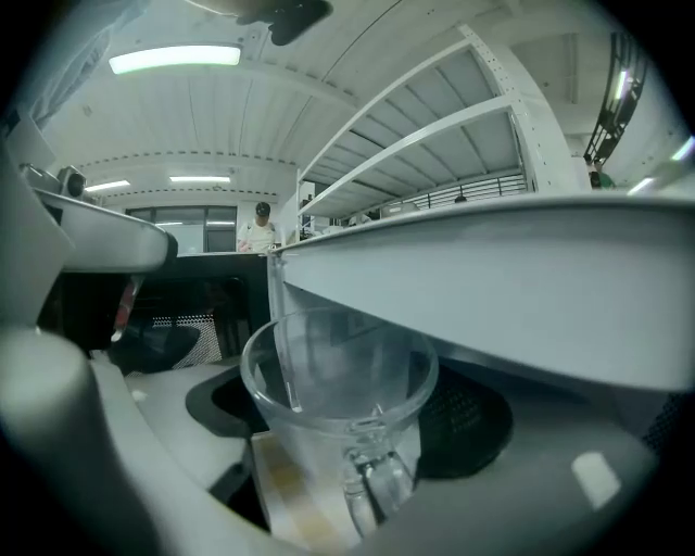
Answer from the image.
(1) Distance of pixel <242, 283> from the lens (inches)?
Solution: 5.6 inches
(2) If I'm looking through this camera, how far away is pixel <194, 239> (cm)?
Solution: 340.8 centimetres
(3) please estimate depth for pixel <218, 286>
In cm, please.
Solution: 13.4 centimetres
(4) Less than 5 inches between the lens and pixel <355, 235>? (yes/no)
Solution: yes
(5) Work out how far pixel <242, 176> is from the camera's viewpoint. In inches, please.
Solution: 116.7 inches
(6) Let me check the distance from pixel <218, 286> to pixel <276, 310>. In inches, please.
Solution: 2.4 inches
